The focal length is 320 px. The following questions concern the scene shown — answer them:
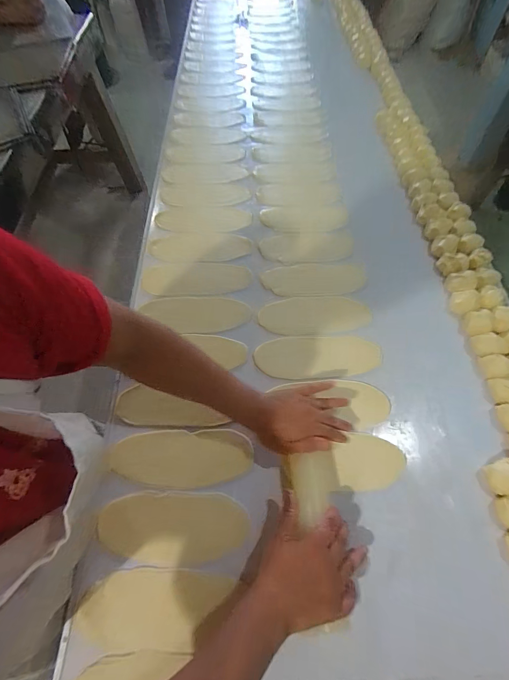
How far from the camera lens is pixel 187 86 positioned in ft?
3.84

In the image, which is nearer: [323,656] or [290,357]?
[323,656]

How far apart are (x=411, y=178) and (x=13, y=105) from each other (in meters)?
1.34

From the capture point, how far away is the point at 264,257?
741mm

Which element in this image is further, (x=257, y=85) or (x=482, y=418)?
(x=257, y=85)

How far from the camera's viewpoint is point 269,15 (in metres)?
1.50

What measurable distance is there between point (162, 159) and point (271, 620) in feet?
3.45

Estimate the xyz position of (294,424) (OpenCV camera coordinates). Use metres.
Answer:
(0.058, 0.122, 0.477)

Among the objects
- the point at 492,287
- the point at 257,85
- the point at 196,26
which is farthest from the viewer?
the point at 196,26

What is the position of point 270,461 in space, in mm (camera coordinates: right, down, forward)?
(25, 197, 531)

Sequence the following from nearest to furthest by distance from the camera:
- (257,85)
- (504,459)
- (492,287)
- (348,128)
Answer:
(504,459)
(492,287)
(348,128)
(257,85)

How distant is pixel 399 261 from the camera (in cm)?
75.6

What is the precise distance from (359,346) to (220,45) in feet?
4.84

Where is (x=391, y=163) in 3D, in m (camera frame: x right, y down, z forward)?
(0.379, -0.489, 0.874)

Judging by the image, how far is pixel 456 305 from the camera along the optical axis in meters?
0.65

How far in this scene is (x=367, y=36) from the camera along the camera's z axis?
48.76 inches

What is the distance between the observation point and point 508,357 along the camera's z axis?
591mm

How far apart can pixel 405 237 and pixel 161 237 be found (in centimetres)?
59.9

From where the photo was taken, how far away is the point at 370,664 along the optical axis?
419 millimetres

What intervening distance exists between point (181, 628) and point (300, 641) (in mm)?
159

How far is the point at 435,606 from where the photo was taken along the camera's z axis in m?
0.45

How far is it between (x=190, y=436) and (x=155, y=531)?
139 mm

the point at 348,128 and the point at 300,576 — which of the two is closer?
the point at 300,576
